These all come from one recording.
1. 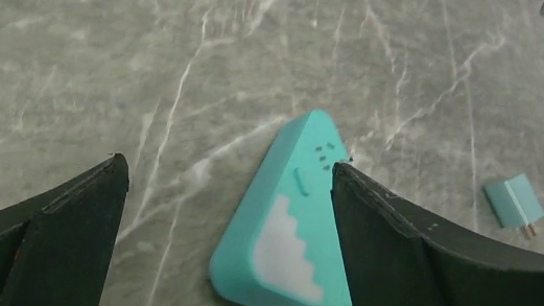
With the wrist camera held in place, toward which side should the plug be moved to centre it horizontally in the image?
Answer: left
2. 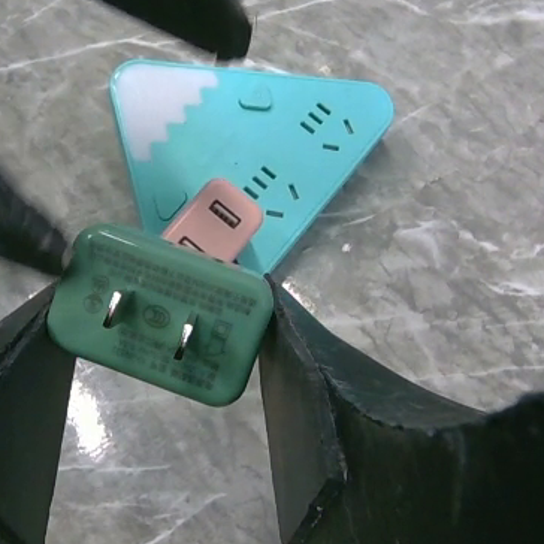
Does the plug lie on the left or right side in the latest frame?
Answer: left
